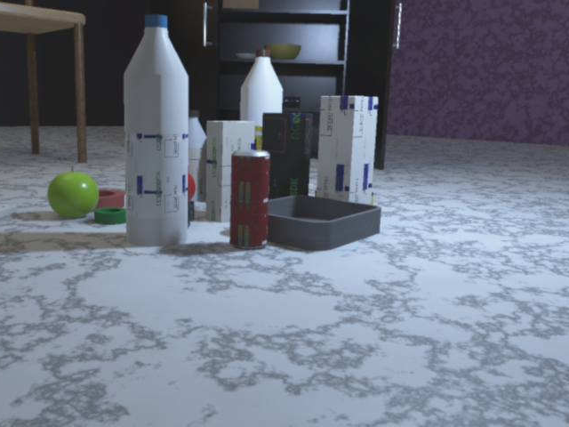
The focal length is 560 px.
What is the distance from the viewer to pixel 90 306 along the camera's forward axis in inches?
20.89

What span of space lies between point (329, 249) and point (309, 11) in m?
1.53

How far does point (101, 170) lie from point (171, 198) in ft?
3.02

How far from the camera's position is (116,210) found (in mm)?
925

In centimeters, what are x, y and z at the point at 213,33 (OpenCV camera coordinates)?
(-23.8, -60.5, 186.5)

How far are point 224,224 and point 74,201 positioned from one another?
249mm

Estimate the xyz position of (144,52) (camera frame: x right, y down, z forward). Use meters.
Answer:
(-0.186, -0.213, 0.731)

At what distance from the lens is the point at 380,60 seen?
1.83m

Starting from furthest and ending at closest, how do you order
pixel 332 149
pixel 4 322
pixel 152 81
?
pixel 332 149 → pixel 152 81 → pixel 4 322

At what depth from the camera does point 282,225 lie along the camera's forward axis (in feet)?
2.63

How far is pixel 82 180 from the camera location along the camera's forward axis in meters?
0.91

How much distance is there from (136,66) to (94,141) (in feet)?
7.01

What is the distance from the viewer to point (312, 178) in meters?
1.58

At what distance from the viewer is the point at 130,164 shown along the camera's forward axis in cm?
75.3

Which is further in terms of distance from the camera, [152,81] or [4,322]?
[152,81]

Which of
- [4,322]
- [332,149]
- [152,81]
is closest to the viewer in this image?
[4,322]

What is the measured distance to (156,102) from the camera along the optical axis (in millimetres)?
728

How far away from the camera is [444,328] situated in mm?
520

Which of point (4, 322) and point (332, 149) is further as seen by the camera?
point (332, 149)

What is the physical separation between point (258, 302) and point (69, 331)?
7.27 inches

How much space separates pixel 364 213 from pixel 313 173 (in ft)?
2.84

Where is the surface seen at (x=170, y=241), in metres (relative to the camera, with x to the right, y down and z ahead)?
(-0.160, 0.039, 0.772)

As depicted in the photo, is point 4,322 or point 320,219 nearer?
point 4,322
